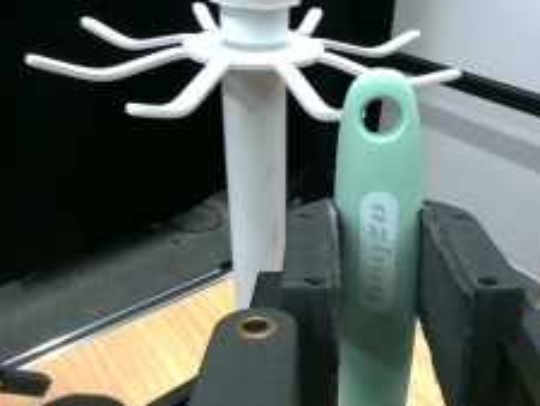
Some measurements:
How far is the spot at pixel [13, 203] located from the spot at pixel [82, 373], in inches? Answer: 37.4
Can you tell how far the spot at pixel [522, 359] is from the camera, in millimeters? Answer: 65
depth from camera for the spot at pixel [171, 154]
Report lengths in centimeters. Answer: 165.7
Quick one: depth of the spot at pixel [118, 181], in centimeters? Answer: 157.6
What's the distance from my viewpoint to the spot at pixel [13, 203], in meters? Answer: 1.408
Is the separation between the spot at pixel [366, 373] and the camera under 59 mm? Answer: no
